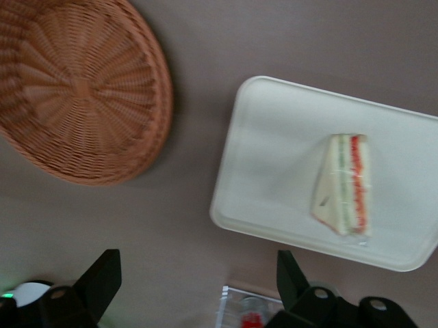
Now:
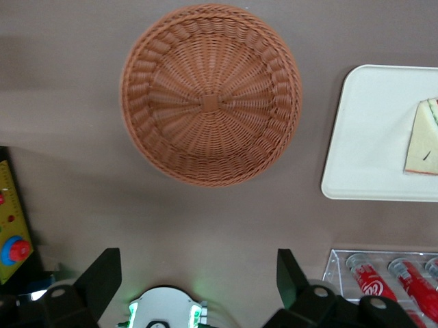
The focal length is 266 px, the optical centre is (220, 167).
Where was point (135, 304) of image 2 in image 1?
[10, 294]
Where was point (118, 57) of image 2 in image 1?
out of view
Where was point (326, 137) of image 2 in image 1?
[220, 154]
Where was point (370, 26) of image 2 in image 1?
[273, 30]
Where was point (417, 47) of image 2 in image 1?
[329, 67]
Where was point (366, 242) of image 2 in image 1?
[266, 286]
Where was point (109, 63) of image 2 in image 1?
out of view
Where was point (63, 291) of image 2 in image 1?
on the gripper
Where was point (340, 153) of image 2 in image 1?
[236, 177]
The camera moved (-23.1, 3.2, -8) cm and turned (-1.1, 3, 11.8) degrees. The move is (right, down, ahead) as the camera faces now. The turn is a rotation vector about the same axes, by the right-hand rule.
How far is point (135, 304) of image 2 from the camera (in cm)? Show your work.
Match in image 1: (10, 294)
Lens distortion: small
With the camera's turn undone = (10, 294) rotated by (1.1, -3, -11.8) degrees = (20, 336)
Parallax in x = 20 - 135 = -115 px
Pixels from centre = 20 - 220 = -200 px
Depth = (focal length * move right - pixels from centre * move ahead) / parallax = (266 * (-23.1) - (-200) * (-8)) / (-115) = (-6144.6 - 1600) / (-115) = -7744.6 / (-115) = 67.3 cm
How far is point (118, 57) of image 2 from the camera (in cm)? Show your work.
Match in image 1: out of view, so can't triangulate
Depth by eye: about 44.8 cm
